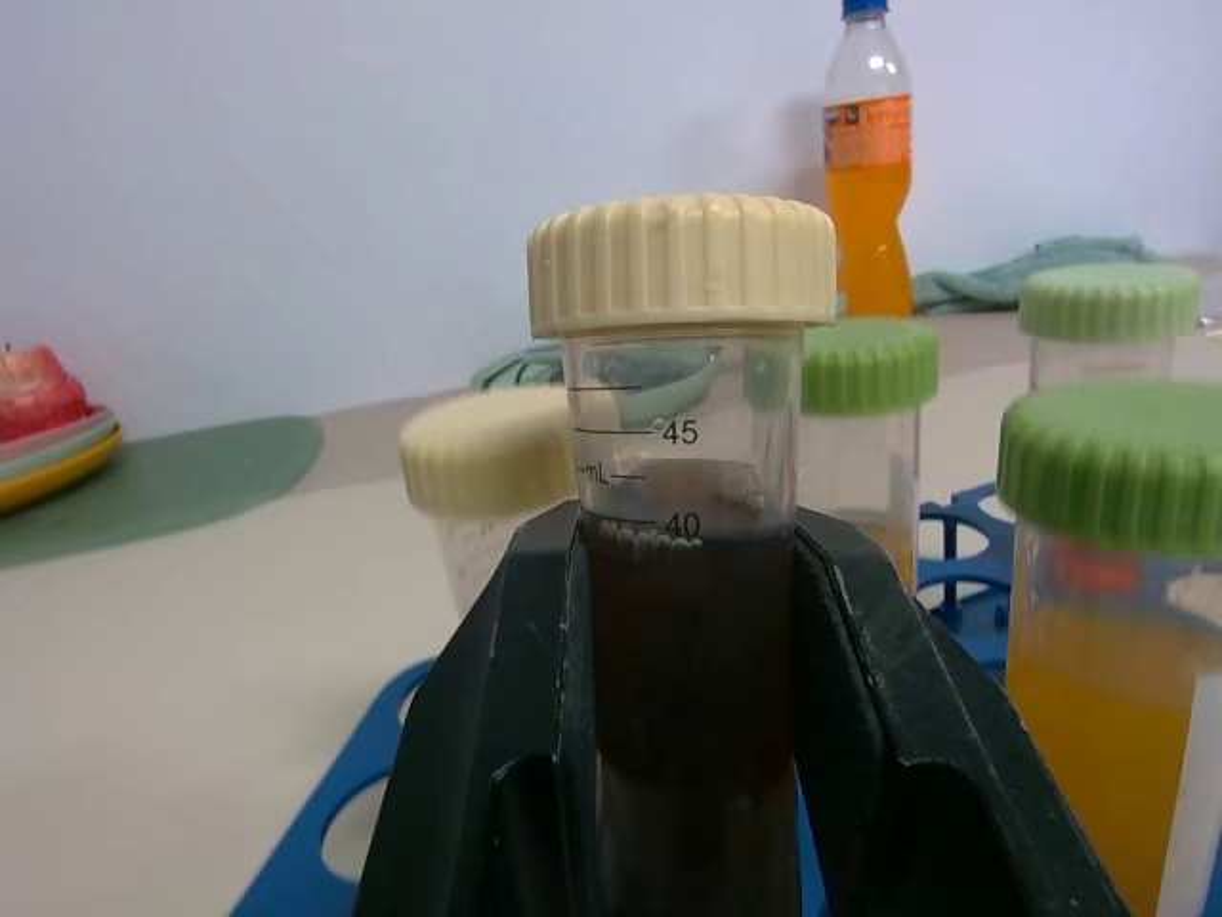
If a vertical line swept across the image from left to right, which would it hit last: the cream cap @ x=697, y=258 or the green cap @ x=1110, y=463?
The green cap.

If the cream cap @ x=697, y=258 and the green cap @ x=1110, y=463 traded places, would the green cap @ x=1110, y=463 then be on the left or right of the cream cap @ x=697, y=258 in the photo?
Left.

